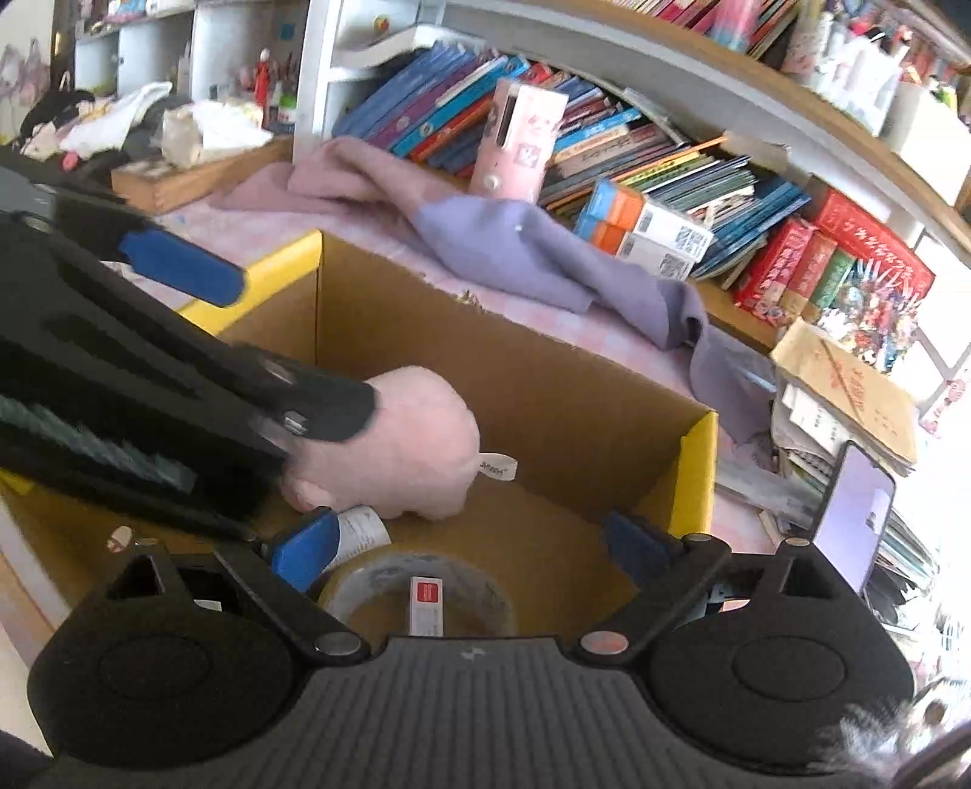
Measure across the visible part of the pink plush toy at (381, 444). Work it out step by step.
Actual size ≈ 7.2 cm
Edges: (379, 514), (384, 374)
Apparent size = √((384 - 379)² + (514 - 374)²) = 140 px
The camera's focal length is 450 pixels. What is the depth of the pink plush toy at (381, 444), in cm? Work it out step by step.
Distance from the camera = focal length · actual size / apparent size = 450 · 7.2 / 140 = 23.1 cm
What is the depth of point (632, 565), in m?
0.104
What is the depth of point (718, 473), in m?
0.329
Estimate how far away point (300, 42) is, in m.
0.702
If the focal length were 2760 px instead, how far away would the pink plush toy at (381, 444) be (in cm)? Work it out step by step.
Distance from the camera = focal length · actual size / apparent size = 2760 · 7.2 / 140 = 141.9 cm
